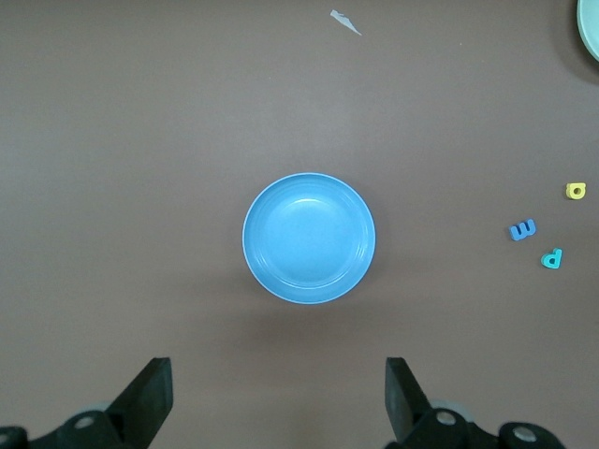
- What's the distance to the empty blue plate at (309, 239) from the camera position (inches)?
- Approximately 21.9 inches.
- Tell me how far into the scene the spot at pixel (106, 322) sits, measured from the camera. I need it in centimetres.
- It's 57.6 centimetres away.
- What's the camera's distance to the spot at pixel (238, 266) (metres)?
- Depth: 0.566 metres.
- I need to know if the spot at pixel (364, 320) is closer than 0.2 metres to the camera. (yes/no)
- no
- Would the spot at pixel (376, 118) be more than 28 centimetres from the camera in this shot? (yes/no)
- yes
